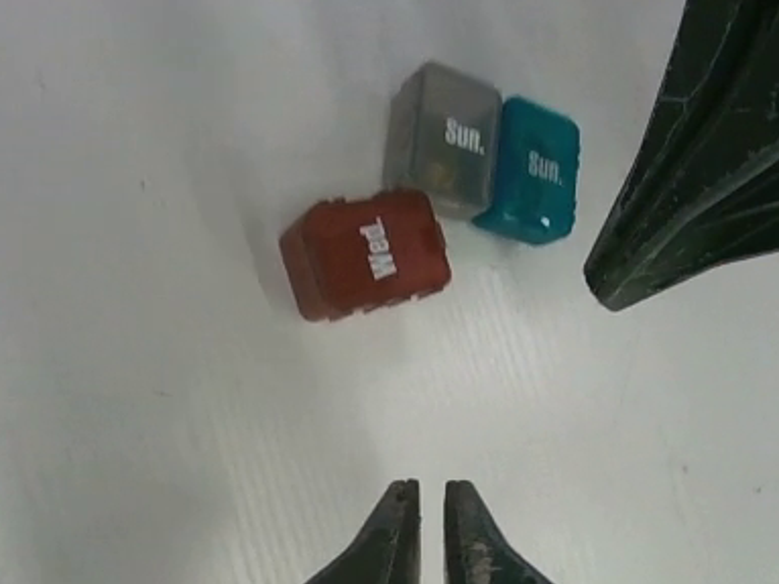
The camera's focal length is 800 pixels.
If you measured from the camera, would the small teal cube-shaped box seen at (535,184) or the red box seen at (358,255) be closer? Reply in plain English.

The red box is closer to the camera.

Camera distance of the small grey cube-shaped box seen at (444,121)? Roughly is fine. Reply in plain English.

The small grey cube-shaped box seen at (444,121) sits about 9in away.

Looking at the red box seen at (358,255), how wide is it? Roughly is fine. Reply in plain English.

1in wide.

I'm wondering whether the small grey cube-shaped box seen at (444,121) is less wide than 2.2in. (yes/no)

Yes

